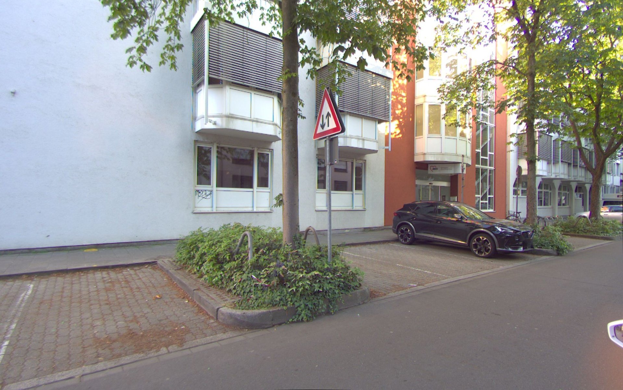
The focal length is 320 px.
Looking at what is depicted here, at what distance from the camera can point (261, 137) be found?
10997 millimetres

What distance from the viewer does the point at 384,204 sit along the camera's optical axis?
1545cm

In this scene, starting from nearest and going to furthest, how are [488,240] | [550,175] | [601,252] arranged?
[488,240], [601,252], [550,175]

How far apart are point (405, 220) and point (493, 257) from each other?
317 cm

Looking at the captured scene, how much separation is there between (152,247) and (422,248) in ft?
25.7

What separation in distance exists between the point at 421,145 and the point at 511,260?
8.80 meters

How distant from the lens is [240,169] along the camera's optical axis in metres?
14.1

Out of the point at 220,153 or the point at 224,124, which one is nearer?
the point at 224,124

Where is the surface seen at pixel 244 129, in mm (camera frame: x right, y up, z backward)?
(-2121, 1971, -9707)

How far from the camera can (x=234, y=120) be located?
30.5 ft

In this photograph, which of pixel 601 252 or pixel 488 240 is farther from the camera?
pixel 601 252

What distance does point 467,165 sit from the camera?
20099 millimetres

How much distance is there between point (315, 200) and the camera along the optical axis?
41.7 ft

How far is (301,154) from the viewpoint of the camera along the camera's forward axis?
12160 millimetres

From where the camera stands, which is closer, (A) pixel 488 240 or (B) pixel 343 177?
(A) pixel 488 240

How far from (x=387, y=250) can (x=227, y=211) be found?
5.22m

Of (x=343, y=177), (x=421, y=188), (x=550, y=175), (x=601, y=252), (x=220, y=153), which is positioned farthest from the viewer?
(x=550, y=175)

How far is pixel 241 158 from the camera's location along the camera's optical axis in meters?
14.0

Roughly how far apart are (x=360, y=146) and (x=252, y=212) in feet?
16.3

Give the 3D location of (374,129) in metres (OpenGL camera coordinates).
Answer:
(2.44, 2.62, -12.88)

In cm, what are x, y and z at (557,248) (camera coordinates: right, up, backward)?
(759, -151, -996)

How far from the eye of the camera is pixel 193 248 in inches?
241

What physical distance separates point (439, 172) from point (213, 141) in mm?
12514
